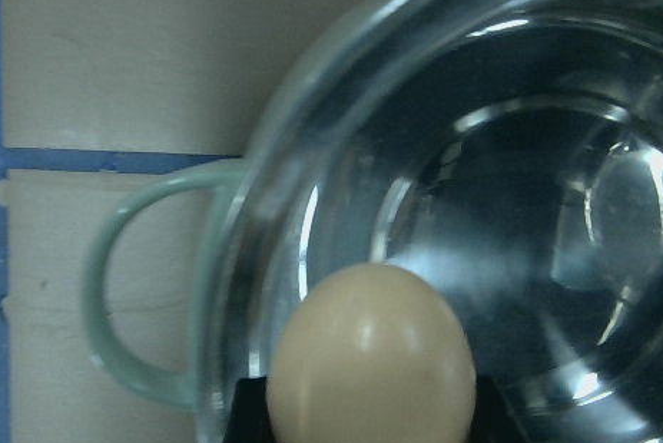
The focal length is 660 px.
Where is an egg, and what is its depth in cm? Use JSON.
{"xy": [373, 377], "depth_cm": 13.4}
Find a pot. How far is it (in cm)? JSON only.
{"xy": [529, 126], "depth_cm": 25.8}
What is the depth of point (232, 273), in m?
0.175
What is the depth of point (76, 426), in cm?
32.6
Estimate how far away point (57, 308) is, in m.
0.315
